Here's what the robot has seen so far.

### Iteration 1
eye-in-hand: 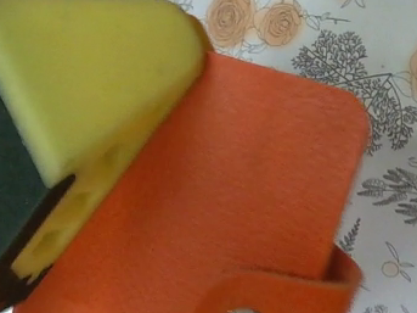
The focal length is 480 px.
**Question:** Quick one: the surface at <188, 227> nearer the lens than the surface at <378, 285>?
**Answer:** yes

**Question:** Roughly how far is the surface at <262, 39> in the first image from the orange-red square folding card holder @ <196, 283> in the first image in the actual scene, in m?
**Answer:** 0.226m

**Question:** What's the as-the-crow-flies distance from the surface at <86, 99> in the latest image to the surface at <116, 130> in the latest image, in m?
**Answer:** 0.007m


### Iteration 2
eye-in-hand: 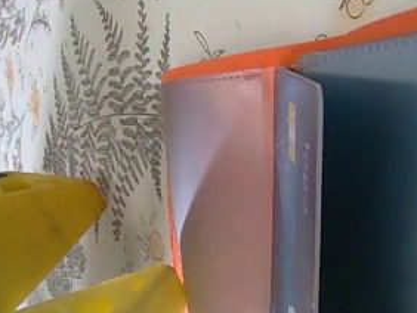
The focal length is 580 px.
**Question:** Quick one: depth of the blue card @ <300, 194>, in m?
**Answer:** 0.106m

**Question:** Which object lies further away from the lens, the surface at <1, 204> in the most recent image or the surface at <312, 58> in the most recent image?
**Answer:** the surface at <1, 204> in the most recent image


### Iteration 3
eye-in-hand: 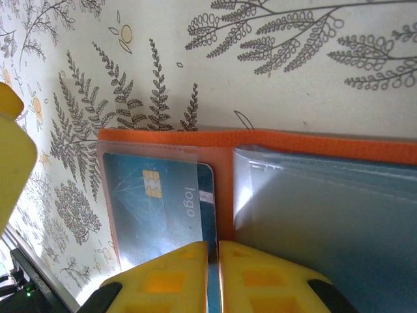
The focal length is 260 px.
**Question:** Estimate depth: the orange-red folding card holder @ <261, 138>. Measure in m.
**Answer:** 0.077m

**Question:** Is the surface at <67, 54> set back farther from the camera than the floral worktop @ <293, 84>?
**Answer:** yes

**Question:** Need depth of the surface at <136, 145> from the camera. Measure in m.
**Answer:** 0.100m

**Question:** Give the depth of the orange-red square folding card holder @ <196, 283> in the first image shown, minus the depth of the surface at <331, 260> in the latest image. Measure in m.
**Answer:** 0.033m

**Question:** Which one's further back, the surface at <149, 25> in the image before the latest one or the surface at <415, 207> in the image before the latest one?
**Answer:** the surface at <149, 25> in the image before the latest one

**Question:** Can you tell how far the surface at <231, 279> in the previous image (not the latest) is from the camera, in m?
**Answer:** 0.151m

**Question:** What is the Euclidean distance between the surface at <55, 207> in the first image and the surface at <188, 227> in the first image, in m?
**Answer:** 0.027m

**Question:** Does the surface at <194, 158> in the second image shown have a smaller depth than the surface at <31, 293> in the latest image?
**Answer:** yes

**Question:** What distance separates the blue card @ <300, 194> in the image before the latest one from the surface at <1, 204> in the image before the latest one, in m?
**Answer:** 0.149m

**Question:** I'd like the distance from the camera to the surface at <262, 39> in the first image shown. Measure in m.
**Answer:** 0.301m

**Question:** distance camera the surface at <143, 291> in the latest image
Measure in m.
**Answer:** 0.062m

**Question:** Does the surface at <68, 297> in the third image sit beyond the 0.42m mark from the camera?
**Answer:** no

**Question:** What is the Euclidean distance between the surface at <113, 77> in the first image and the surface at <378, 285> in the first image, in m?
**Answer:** 0.193m

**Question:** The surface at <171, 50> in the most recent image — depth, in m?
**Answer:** 0.095m

